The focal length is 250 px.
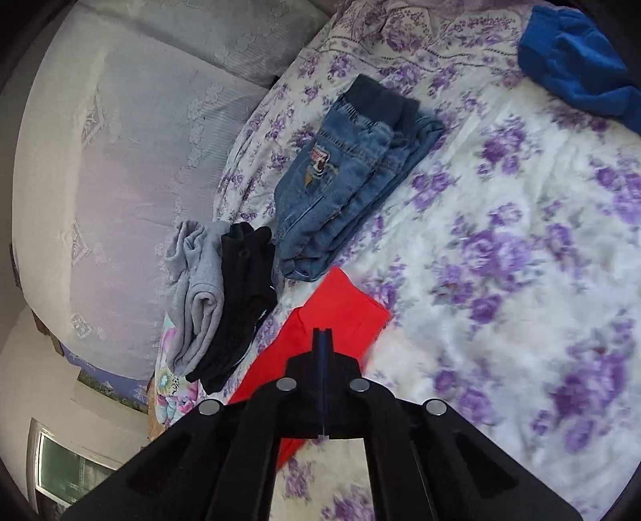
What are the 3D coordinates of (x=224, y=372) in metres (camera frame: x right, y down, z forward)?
(-0.170, 0.174, 0.384)

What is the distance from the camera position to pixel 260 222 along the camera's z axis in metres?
0.50

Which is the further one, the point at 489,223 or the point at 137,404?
the point at 137,404

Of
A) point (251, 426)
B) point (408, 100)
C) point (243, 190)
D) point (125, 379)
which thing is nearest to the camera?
point (251, 426)

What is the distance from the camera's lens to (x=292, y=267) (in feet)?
0.89

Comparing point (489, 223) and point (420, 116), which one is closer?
point (489, 223)

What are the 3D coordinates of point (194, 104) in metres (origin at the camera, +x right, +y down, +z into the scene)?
(-0.287, -0.381, 0.407)

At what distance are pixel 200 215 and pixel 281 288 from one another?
444mm

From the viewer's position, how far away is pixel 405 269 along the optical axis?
17.6cm

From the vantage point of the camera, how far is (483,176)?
5.50 inches

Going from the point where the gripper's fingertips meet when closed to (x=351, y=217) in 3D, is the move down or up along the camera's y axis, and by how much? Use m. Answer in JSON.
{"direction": "up", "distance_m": 0.090}

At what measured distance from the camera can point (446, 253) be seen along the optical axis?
15.1 cm

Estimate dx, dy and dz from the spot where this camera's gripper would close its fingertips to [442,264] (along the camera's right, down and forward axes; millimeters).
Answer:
(79, -42, 21)

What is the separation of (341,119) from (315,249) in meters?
0.15

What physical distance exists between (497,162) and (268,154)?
425mm

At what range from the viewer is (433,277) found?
154 mm

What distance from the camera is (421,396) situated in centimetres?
12.5

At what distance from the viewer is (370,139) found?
198 millimetres

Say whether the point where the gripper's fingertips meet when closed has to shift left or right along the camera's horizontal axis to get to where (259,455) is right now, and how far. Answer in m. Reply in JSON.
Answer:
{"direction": "left", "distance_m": 0.017}

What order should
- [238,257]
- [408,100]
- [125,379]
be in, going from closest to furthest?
[408,100], [238,257], [125,379]

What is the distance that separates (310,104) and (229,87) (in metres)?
0.22

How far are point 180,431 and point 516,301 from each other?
0.15 metres

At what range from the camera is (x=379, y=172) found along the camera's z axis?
0.21 metres

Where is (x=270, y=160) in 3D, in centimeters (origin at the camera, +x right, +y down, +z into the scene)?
(-10.3, -22.6, 45.2)

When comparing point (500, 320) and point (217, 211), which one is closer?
point (500, 320)

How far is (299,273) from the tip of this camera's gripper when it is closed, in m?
0.16

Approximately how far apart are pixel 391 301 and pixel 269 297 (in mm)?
194
